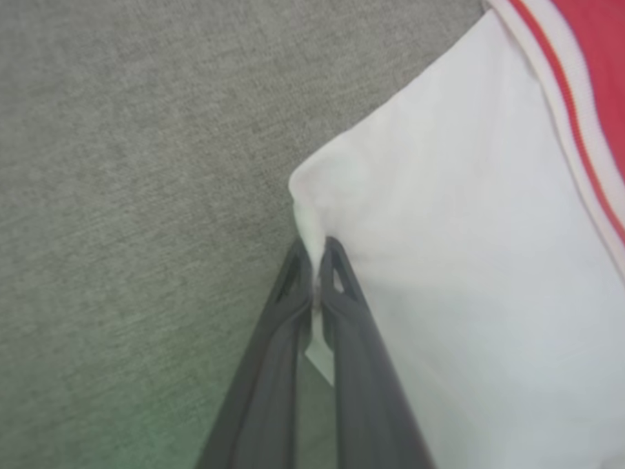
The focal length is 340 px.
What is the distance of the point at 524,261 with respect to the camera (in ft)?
0.335

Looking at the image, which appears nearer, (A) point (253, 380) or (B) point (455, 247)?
(A) point (253, 380)

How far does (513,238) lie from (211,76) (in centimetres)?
10.8

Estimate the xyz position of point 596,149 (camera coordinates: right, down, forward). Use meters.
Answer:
(0.095, -0.029, 0.105)

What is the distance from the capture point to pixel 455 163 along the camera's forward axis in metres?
0.106

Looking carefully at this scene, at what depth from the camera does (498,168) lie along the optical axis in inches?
4.17

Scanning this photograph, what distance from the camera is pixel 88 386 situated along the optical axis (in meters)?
0.094

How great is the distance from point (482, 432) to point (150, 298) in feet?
0.336

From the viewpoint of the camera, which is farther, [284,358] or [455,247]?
[455,247]

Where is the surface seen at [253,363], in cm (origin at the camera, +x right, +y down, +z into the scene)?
(-1.1, 2.5, 6.7)

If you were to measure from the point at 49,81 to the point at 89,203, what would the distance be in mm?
42

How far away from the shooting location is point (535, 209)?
0.343ft

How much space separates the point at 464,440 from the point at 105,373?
0.102 m

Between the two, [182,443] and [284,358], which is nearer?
[284,358]

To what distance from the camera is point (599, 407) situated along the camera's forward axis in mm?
95

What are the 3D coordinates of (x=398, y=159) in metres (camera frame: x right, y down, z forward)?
(0.027, -0.024, 0.104)

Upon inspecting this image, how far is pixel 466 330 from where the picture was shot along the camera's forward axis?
99 mm

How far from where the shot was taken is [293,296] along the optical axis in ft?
0.270

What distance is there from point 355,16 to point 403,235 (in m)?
0.076

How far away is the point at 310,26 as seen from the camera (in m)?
0.110

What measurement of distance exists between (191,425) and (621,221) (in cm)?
14.5
